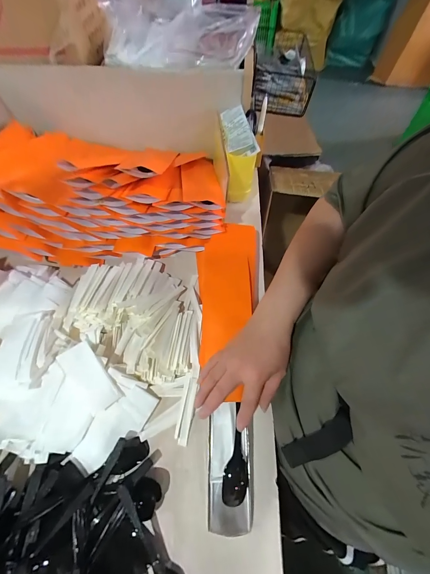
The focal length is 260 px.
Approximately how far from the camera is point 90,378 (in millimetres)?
382

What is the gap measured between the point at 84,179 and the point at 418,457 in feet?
1.770

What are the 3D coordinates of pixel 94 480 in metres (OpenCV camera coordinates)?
(-0.155, 0.249, 0.337)

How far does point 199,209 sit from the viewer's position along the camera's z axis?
47.1 centimetres

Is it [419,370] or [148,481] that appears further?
[148,481]

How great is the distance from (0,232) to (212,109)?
53.8 centimetres

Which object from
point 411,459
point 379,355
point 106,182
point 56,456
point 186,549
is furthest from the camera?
point 106,182

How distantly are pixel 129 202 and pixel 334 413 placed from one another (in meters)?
0.439

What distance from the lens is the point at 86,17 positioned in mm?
511

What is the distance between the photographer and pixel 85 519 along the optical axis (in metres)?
0.313

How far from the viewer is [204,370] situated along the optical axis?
0.366 metres

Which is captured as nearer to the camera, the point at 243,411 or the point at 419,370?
the point at 419,370

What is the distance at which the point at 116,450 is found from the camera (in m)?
0.346

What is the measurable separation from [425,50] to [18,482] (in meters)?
3.052

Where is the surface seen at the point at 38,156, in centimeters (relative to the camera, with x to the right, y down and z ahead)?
(-33.4, -24.6, 49.6)

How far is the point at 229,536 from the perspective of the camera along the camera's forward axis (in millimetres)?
322

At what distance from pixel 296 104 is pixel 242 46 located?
21.8 cm

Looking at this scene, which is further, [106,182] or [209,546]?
[106,182]

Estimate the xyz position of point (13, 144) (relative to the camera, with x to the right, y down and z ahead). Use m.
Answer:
(-0.386, -0.273, 0.500)

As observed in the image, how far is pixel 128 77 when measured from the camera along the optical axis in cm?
52.8

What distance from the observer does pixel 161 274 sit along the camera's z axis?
1.638ft

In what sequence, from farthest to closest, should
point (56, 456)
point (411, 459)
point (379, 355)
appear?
1. point (56, 456)
2. point (379, 355)
3. point (411, 459)
